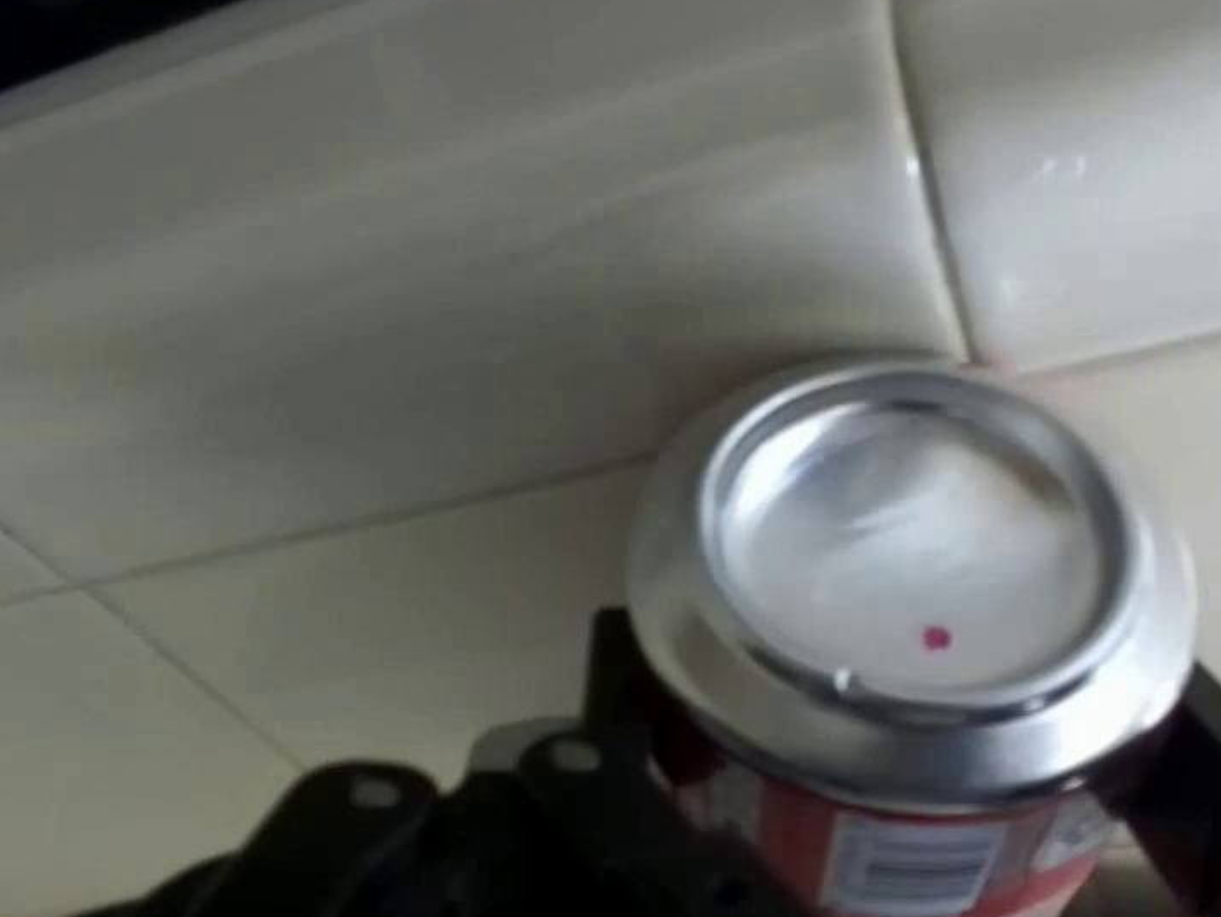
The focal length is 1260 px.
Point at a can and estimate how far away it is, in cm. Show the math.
Pixel: (917, 590)
Endpoints: (654, 472), (1113, 793)
Span in the image = sqrt((1113 - 654)^2 + (793 - 472)^2) = 560 px
Actual span: about 6.5 cm
Distance from the camera = focal length * actual span / span in the image = 1260 * 6.5 / 560 = 14.6 cm
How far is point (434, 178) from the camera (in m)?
0.151
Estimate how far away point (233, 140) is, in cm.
17.1
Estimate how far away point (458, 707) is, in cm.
24.4
